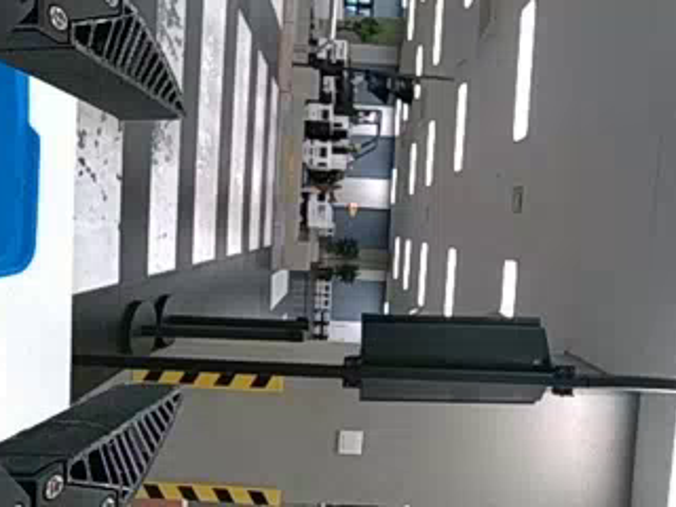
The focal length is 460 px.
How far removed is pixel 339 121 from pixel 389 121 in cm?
290.9

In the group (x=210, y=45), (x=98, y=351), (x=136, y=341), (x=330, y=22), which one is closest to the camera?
(x=98, y=351)

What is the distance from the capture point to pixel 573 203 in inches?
122.21

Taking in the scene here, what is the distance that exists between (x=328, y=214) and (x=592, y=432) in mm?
6765

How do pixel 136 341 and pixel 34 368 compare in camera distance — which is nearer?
pixel 34 368

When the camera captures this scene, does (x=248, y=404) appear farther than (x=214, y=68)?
No

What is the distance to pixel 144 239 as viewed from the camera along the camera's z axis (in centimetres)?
240.6

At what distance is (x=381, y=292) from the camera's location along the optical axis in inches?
445.56

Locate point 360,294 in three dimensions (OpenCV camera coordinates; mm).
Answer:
(557, 1021, 11353)

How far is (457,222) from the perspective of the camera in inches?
243.71

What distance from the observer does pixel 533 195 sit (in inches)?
148.69

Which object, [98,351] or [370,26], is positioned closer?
[98,351]

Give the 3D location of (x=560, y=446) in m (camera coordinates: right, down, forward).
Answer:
(1.140, 0.991, 2.290)

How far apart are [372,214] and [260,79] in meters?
6.41

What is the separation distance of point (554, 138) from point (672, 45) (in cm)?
123.5

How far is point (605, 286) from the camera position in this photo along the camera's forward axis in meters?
2.68

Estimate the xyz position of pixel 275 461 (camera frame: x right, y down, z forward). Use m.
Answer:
(-0.316, 1.063, 2.342)

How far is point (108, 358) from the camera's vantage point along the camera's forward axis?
1.59m

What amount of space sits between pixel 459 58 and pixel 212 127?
445.8 centimetres

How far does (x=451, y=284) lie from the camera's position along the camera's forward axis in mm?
6319

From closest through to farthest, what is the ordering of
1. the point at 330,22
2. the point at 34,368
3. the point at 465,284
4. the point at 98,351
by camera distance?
the point at 34,368 < the point at 98,351 < the point at 465,284 < the point at 330,22

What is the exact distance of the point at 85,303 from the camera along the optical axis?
1.90 metres

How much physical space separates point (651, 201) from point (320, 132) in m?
6.69
